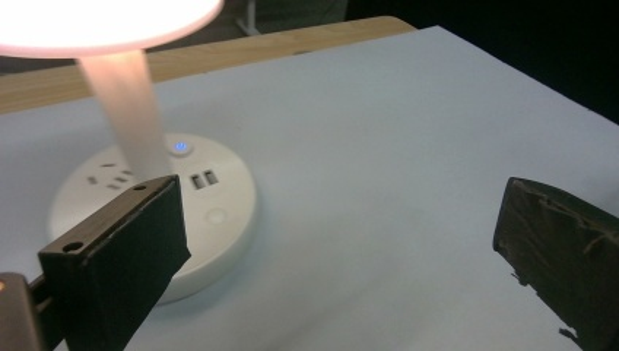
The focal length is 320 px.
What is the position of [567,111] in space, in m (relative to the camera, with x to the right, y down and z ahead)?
(0.316, -0.078, 0.386)

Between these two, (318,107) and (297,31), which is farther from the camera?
(297,31)

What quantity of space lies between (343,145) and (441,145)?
100mm

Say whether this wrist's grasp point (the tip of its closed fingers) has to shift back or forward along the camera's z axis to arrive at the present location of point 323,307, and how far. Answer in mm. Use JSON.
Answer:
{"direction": "forward", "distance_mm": 77}

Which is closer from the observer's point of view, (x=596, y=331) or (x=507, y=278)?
(x=596, y=331)

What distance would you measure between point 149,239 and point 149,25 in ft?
0.230

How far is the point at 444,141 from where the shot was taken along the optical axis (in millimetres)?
316

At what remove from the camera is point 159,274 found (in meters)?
0.076

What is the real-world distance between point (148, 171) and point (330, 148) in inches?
6.29

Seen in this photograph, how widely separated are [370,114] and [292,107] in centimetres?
8.0

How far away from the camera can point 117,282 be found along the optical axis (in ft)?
0.208

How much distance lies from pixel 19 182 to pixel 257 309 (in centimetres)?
18.9

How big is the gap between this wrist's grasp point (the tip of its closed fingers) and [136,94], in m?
0.095

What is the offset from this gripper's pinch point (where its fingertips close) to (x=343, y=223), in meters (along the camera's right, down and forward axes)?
(0.015, 0.027, 0.120)

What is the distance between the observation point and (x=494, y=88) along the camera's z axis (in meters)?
0.403

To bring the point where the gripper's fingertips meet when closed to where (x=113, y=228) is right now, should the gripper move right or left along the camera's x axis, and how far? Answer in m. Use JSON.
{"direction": "left", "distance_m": 0.050}

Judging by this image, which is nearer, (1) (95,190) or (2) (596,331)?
(2) (596,331)

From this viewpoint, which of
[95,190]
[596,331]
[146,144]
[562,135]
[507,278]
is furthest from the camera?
[562,135]

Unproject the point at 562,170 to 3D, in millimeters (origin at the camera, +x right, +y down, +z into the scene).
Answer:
(249, -5, 309)

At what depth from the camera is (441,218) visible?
0.817ft

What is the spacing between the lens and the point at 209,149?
0.730 ft

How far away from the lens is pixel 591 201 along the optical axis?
0.285 m

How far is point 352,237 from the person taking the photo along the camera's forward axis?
0.226 m

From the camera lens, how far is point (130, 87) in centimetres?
12.9

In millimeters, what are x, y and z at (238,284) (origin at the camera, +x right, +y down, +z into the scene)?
(-43, 66, 192)

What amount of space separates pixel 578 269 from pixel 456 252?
0.178 metres

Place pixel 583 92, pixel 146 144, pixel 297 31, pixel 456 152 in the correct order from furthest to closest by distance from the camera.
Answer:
pixel 583 92 → pixel 297 31 → pixel 456 152 → pixel 146 144
